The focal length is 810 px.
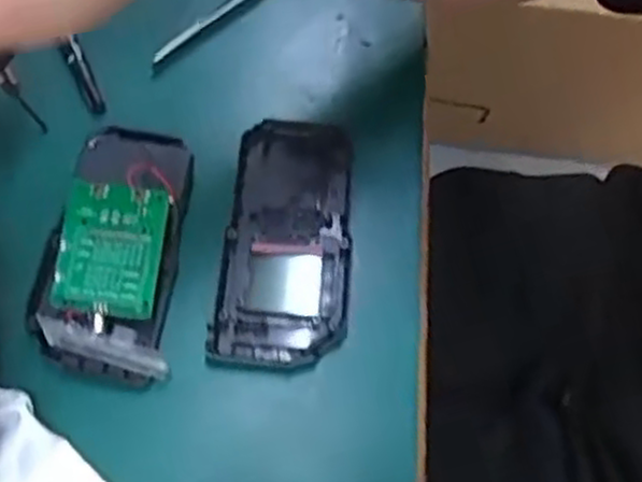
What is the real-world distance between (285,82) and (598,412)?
27.5 centimetres

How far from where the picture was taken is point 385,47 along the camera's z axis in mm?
431

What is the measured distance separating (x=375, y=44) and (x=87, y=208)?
179 millimetres

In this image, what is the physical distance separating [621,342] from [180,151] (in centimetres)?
30.2

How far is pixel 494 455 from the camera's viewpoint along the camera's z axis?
1.642ft

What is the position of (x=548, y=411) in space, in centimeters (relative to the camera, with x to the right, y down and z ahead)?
(14.1, 10.6, 50.7)

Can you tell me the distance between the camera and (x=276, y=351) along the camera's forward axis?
35.2cm

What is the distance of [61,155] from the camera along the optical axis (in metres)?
0.392

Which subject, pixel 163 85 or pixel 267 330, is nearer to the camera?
pixel 267 330

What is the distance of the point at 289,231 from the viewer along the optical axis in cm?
37.8

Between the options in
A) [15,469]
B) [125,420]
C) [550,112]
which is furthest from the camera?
[550,112]

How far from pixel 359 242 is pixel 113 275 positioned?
146mm

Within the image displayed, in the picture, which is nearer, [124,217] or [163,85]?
[124,217]

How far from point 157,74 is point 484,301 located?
25.8 centimetres

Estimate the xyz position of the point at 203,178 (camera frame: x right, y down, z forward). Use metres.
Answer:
(-0.062, -0.033, 0.428)

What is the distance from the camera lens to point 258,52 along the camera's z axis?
0.424 metres

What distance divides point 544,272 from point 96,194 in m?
0.306

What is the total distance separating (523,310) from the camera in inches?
20.85

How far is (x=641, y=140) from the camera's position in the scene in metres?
1.167

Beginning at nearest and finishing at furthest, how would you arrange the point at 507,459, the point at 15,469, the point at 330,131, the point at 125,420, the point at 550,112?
the point at 15,469 < the point at 125,420 < the point at 330,131 < the point at 507,459 < the point at 550,112

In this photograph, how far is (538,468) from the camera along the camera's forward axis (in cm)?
49.2

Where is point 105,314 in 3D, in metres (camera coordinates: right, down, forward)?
(-0.091, 0.031, 0.341)

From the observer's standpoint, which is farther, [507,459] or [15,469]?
[507,459]
